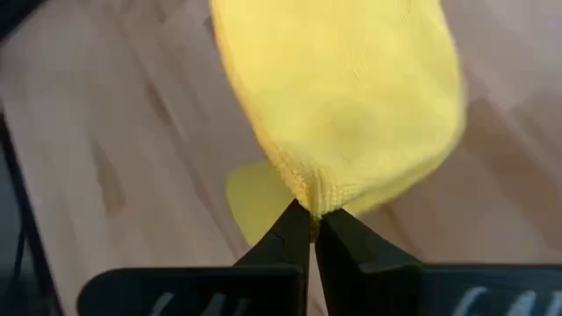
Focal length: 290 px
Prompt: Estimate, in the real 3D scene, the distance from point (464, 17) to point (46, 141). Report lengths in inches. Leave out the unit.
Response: 19.4

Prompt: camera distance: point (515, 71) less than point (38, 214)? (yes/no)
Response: yes

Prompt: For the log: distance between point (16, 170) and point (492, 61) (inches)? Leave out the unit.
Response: 21.9

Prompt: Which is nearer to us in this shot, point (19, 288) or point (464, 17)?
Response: point (464, 17)

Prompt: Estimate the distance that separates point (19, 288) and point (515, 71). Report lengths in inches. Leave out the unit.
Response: 22.0

